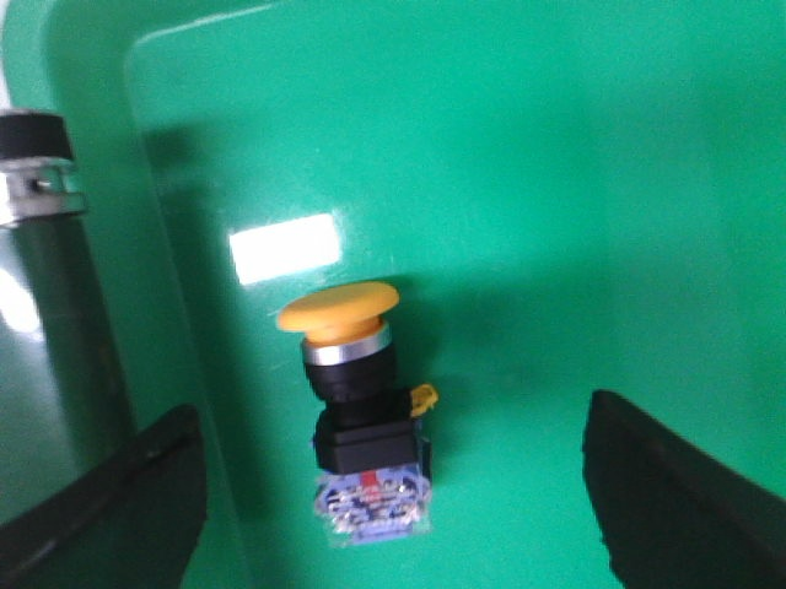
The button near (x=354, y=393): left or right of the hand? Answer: left
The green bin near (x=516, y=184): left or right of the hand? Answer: right
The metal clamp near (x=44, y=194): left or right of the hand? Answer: left
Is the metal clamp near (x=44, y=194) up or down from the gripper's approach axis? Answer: up
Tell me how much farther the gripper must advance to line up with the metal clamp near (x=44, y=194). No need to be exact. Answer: 4 cm
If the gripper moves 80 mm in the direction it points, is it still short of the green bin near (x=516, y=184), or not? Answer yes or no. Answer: yes
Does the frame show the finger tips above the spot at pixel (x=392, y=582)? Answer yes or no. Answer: yes
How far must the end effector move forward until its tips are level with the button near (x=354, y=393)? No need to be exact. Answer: 6 cm
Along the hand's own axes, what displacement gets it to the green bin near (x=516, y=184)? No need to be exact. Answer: 4 cm to the right, then 3 cm up, then 10 cm forward
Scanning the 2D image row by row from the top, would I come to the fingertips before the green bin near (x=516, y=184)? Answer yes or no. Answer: no
